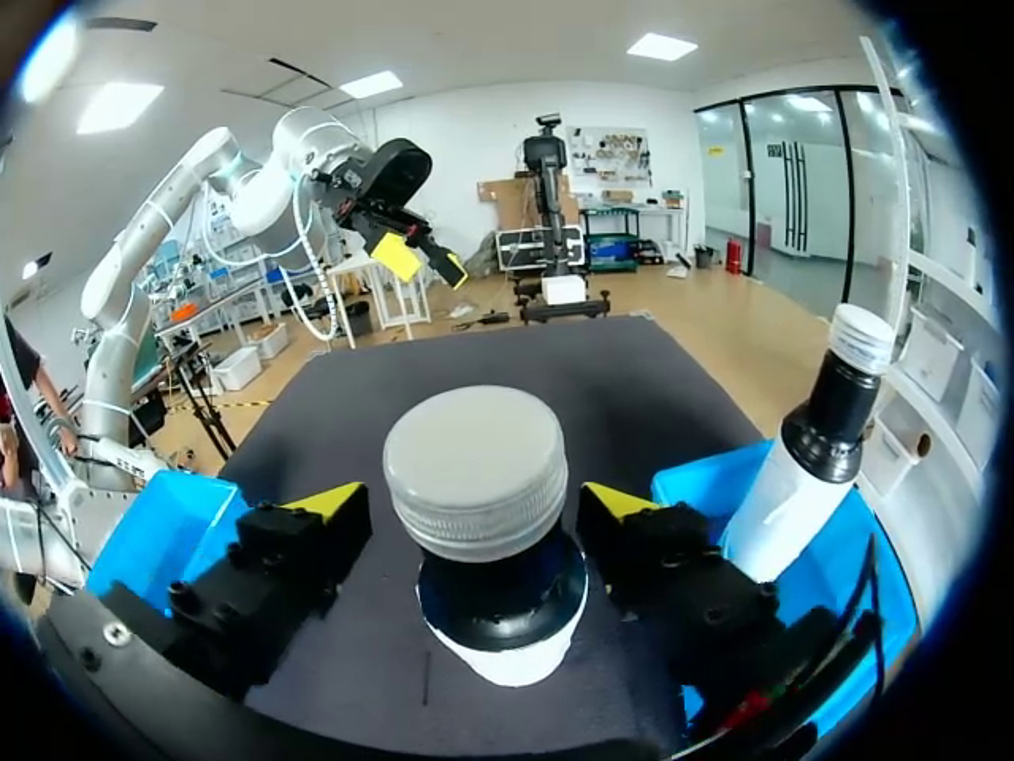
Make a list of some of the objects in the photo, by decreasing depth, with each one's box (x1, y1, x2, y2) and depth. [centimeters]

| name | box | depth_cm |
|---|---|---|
| cardboard sheet | [477, 176, 578, 230] | 351.4 |
| white pegboard | [567, 127, 651, 185] | 340.2 |
| red fire extinguisher | [726, 239, 741, 274] | 304.1 |
| white storage box | [254, 323, 288, 360] | 262.0 |
| white storage box | [542, 274, 586, 306] | 235.0 |
| white storage box | [212, 346, 261, 392] | 222.0 |
| black tripod | [515, 114, 610, 325] | 195.3 |

